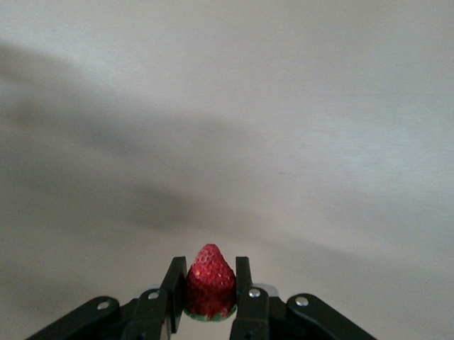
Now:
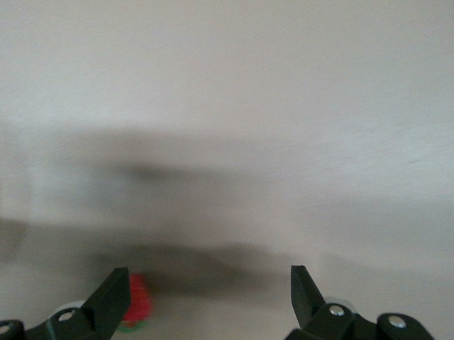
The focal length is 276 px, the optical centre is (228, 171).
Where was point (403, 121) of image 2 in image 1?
[277, 139]
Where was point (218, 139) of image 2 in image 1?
[138, 124]
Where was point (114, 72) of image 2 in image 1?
[63, 51]
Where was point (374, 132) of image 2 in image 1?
[254, 143]
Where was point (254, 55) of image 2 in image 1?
[176, 62]
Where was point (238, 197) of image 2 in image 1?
[147, 172]
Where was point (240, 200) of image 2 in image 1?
[147, 174]
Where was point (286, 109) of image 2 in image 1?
[193, 111]
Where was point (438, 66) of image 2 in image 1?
[310, 102]
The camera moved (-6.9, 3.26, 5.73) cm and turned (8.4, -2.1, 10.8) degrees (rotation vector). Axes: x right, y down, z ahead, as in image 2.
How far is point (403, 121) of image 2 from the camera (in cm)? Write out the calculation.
Same point in image 1: (277, 139)
Lens distortion: small
Corrected for the turn = (277, 139) rotated by (-8.4, 2.1, -10.8) degrees = (284, 170)
Shift in x = 284 - 403 = -119 px
Pixels from centre = 284 - 228 = 56 px
Depth = (focal length * move right - pixels from centre * move ahead) / shift = (276 * (-6.9) - 56 * 5.73) / (-119) = (-1904.4 - 320.88) / (-119) = -2225.28 / (-119) = 18.7 cm
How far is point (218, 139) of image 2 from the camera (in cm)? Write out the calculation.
Same point in image 1: (138, 124)
Lens distortion: small
Corrected for the turn = (138, 124) rotated by (-8.4, 2.1, -10.8) degrees = (147, 181)
Shift in x = 147 - 218 = -71 px
Pixels from centre = 147 - 228 = -81 px
Depth = (focal length * move right - pixels from centre * move ahead) / shift = (276 * (-6.9) - (-81) * 5.73) / (-71) = (-1904.4 - (-464.13)) / (-71) = -1440.27 / (-71) = 20.3 cm
